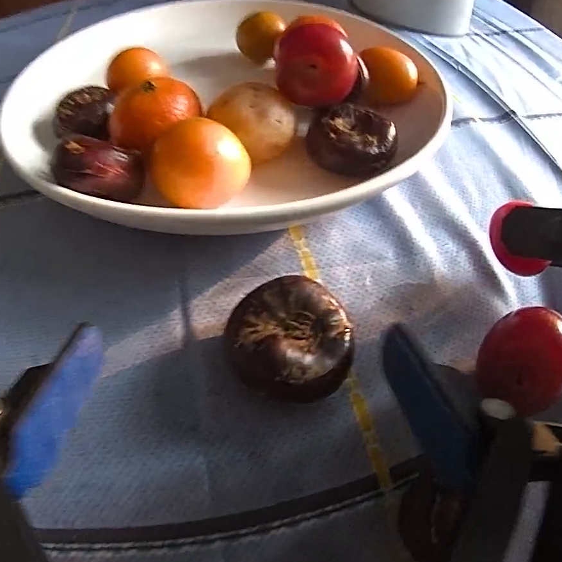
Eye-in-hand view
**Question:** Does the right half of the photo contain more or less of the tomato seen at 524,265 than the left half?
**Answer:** more

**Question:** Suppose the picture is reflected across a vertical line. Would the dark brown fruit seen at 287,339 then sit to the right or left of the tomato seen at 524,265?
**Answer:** right

